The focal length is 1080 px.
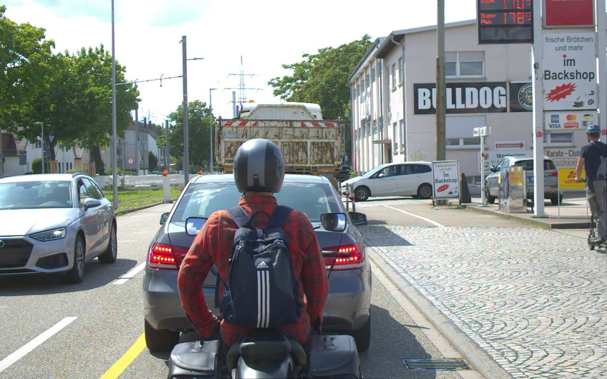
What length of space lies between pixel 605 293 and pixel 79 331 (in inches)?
234

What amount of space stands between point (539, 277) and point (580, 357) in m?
5.71

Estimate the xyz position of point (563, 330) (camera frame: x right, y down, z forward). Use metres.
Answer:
(2.36, 1.29, 9.74)

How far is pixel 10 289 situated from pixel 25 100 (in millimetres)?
47803

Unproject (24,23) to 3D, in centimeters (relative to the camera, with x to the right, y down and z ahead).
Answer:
(-1501, -876, 5878)

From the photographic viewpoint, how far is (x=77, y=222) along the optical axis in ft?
48.0

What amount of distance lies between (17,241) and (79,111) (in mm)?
60380

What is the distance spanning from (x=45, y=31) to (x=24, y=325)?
171 ft

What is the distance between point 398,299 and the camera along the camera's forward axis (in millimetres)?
12763

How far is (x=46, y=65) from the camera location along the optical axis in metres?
57.6

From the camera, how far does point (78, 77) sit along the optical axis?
7263 centimetres

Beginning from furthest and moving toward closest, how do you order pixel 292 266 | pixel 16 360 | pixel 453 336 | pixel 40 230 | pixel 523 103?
pixel 523 103, pixel 40 230, pixel 453 336, pixel 16 360, pixel 292 266

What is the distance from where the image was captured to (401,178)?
46.3 meters

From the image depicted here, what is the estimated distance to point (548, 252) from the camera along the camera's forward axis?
17475 mm

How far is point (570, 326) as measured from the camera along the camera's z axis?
996 centimetres

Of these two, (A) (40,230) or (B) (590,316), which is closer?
(B) (590,316)

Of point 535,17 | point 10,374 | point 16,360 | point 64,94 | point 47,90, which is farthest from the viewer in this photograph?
point 64,94

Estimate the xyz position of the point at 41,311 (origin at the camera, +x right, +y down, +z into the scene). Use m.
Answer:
(-2.82, 1.36, 11.74)

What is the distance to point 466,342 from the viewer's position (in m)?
9.45

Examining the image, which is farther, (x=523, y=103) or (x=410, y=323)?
(x=523, y=103)

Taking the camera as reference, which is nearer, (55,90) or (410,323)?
(410,323)

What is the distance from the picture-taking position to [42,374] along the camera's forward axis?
320 inches

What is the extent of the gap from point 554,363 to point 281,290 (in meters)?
4.25
